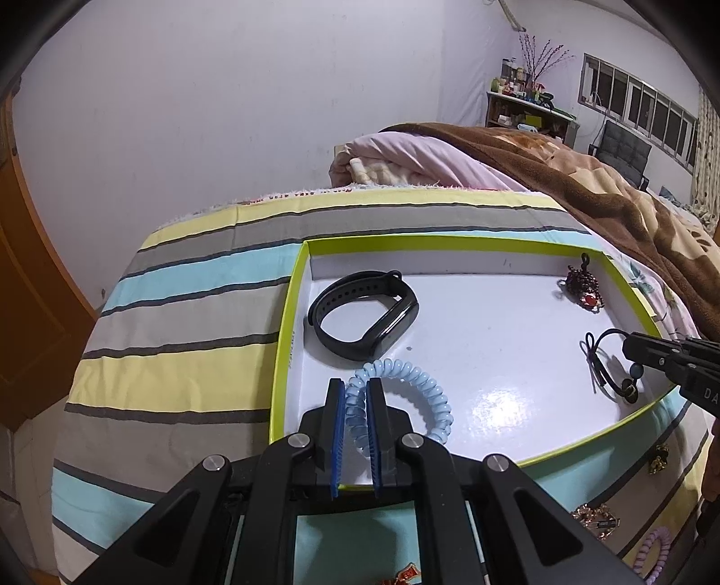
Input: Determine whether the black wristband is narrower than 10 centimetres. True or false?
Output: True
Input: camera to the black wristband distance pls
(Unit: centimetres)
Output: About 17.8 centimetres
